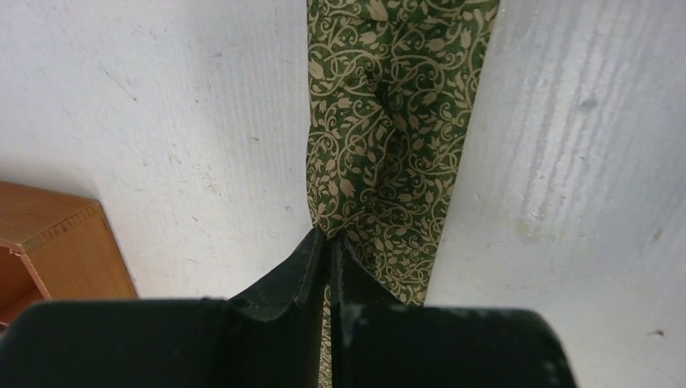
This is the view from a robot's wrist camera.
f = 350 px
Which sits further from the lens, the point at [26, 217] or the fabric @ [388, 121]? point at [26, 217]
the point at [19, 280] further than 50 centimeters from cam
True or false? False.
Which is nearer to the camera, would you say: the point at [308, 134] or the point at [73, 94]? point at [308, 134]
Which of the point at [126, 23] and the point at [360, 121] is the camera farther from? point at [126, 23]
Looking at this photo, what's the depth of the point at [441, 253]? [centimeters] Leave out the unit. 16.1
